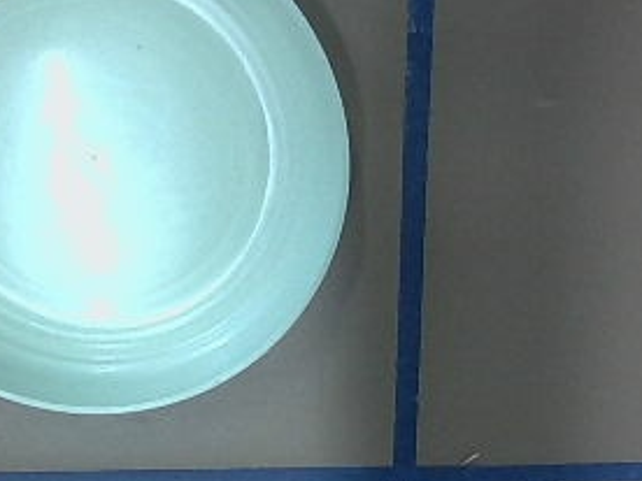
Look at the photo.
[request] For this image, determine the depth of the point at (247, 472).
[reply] 472 millimetres from the camera.
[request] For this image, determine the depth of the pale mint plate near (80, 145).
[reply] 421 millimetres from the camera.
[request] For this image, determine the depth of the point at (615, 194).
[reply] 440 millimetres from the camera.
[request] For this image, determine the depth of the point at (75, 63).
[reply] 413 millimetres from the camera.
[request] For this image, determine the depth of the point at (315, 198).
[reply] 421 millimetres from the camera.
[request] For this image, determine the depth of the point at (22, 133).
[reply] 419 millimetres from the camera.
